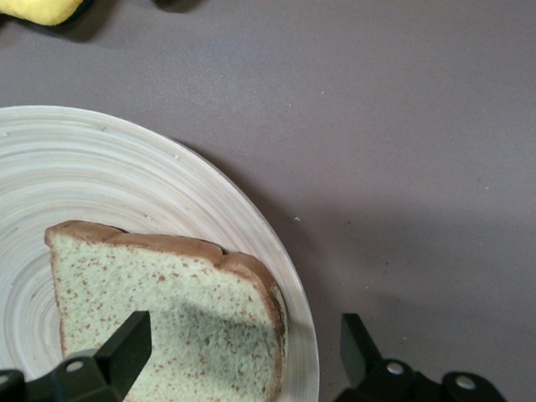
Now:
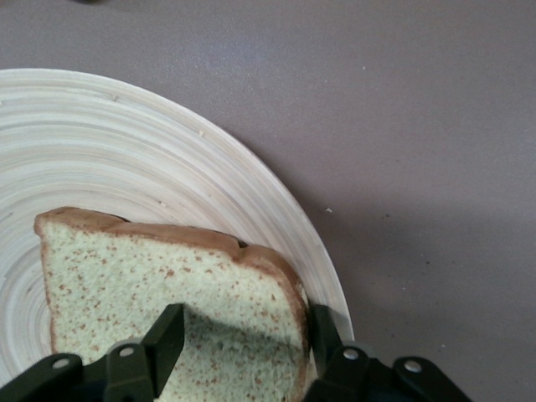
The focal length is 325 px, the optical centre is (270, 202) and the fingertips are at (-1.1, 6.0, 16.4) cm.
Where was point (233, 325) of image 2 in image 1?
[216, 323]
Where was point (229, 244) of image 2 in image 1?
[211, 252]
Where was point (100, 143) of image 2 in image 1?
[93, 166]
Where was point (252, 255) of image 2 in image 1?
[231, 261]
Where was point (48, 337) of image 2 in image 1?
[53, 336]
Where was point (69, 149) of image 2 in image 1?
[65, 171]
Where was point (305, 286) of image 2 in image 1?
[280, 288]
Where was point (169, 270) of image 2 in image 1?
[161, 276]
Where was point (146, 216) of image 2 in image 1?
[136, 228]
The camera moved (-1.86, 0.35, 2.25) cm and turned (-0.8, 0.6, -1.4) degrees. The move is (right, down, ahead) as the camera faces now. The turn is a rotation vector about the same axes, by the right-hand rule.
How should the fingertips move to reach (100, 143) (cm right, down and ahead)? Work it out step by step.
In image 1: (93, 166)
Lens distortion: small
With the camera's turn undone = (93, 166) rotated by (0.8, -0.6, 1.4) degrees = (89, 157)
Parallax in y = 157 − 143 = 14 px
Pixels from centre = 157 − 202 = -45 px
Depth = (focal length × move down − pixels from centre × move ahead) ÷ parallax = (325 × 0.35 − (-45) × 2.25) ÷ 14 = (113.75 − (-101.25)) ÷ 14 = 215 ÷ 14 = 15.4 cm
Right of the camera = (x − centre x) × depth ÷ focal length = (100 − 270) × 15.4 ÷ 325 = -8.1 cm
Down from the camera = (y − centre y) × depth ÷ focal length = (143 − 202) × 15.4 ÷ 325 = -2.8 cm
Offset = (right, down, depth) − fingertips = (-8.1, -2.8, 15.4) − (-1.1, 6.0, 16.4) = (-7.0, -8.8, -1.0) cm
Between the fingers? no
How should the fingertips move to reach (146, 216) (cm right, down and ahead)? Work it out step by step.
In image 1: (136, 228)
Lens distortion: small, but the shift is too small to rely on once the turn is undone
Depth by eye ≈ 17.1 cm
Right of the camera = (x − centre x) × depth ÷ focal length = (146 − 270) × 17.1 ÷ 325 = -6.5 cm
Down from the camera = (y − centre y) × depth ÷ focal length = (216 − 202) × 17.1 ÷ 325 = 0.7 cm
Offset = (right, down, depth) − fingertips = (-6.5, 0.7, 17.1) − (-1.1, 6.0, 16.4) = (-5.4, -5.3, 0.7) cm
Between the fingers? no
